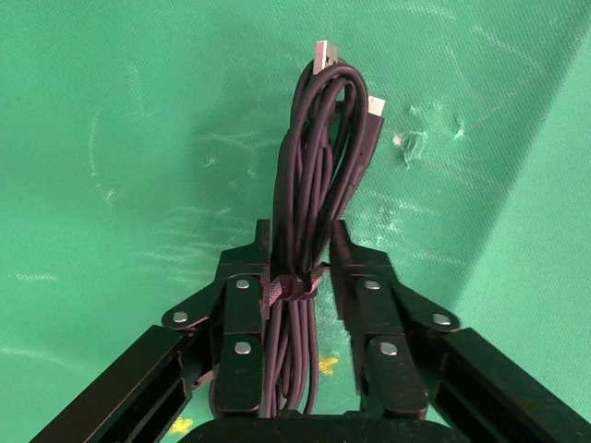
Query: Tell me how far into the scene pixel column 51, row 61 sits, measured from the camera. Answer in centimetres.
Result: about 15.9 cm
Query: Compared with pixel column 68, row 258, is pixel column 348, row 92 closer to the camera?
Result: yes
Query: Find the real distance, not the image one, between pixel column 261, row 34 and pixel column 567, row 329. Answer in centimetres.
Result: about 20.1 cm
